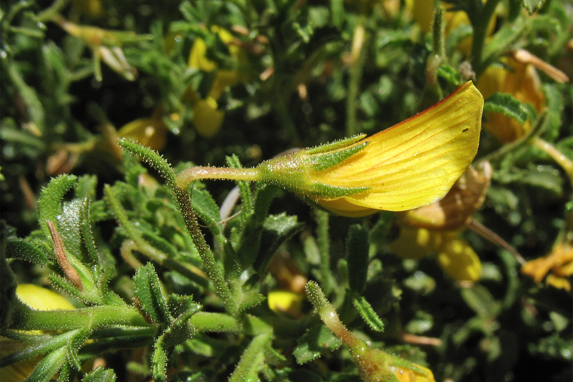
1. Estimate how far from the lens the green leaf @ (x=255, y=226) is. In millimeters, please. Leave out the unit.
63
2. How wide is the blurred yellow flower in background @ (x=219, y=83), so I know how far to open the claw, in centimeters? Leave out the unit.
0.7
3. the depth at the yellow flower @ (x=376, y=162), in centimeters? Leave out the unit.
5.9
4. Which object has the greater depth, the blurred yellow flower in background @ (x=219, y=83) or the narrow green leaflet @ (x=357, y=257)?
blurred yellow flower in background
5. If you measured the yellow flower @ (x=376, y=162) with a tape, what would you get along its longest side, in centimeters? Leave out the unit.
2.2
